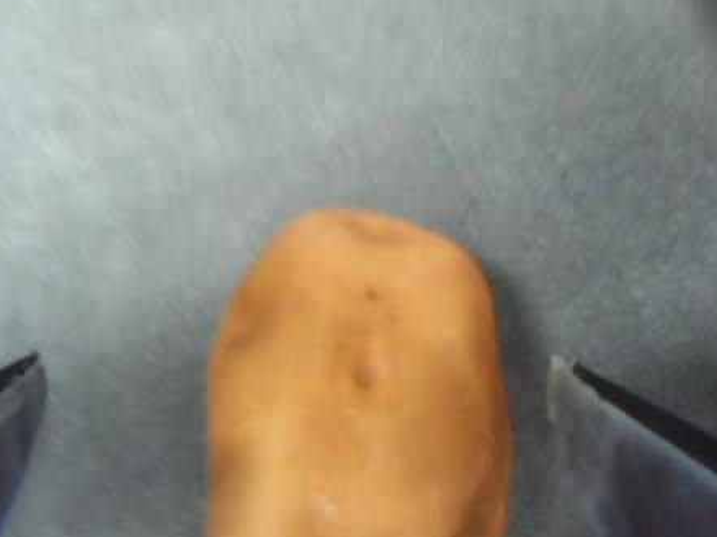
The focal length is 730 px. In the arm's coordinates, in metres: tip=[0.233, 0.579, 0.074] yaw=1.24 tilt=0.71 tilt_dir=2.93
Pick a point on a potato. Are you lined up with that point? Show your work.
Potato: at (356, 405)
Going straight down, the gripper lands at: (311, 374)
Gap right in the picture ≈ 0.008 m
Gap up in the picture ≈ -0.006 m
Picture right, in the arm's axes = (cos(yaw), sin(yaw)) = (cos(1.24), sin(1.24)) = (0.325, 0.946)
Picture up, in the arm's axes = (-sin(yaw), cos(yaw)) = (-0.946, 0.325)
Move = gap right × picture right + gap up × picture up = 0.008 × (0.325, 0.946) + (-0.006) × (-0.946, 0.325) = (0.008, 0.006) m
New position = tip + move = (0.233, 0.579) + (0.008, 0.006) = (0.241, 0.585) m
Length of the move = √(0.008² + 0.006²) = 0.010 m
Lined up (within 0.02 m)? 0.010 < 0.02, so yes
